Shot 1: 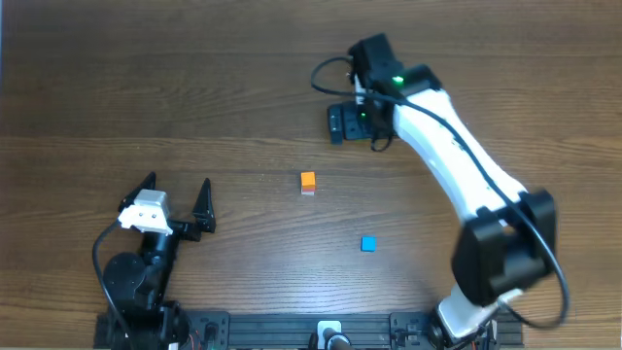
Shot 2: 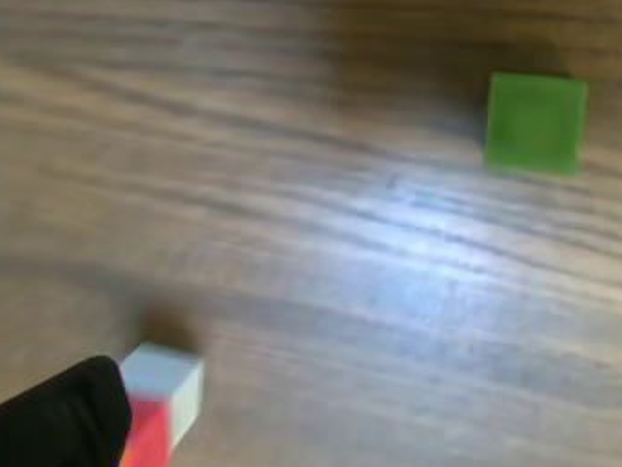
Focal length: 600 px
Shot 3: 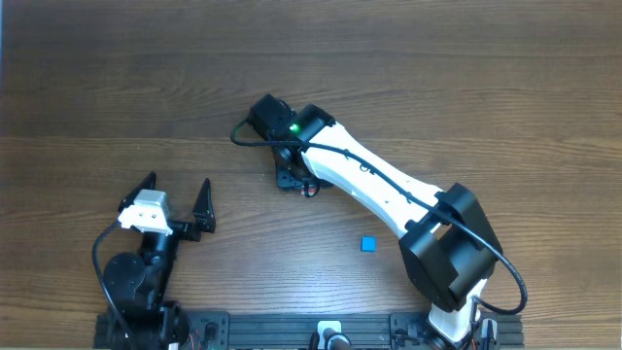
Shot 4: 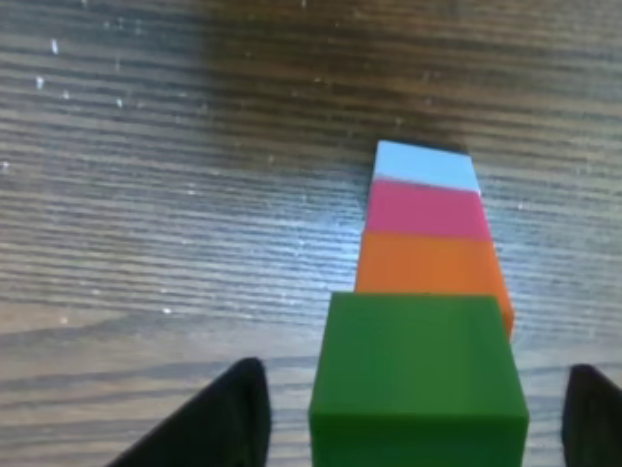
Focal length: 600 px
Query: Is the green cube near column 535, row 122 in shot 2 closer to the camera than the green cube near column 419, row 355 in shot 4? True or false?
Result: false
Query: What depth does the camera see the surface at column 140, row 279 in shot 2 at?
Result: 23.4 cm
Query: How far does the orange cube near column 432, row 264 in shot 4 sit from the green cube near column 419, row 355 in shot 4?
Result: 3.0 cm
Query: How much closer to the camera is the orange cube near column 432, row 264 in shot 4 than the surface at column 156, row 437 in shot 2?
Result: 10.7 cm
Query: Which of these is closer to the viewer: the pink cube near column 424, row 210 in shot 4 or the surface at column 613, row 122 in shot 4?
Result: the pink cube near column 424, row 210 in shot 4
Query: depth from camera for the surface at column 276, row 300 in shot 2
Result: 22.2 cm
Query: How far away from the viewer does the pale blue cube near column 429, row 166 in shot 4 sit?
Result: 14.7 cm
